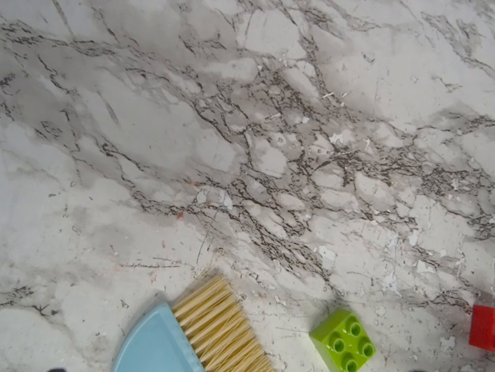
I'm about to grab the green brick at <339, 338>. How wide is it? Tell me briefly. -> Around 3.4 centimeters, I'd say.
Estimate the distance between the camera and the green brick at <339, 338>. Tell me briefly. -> The green brick at <339, 338> sits about 23.2 centimeters away.
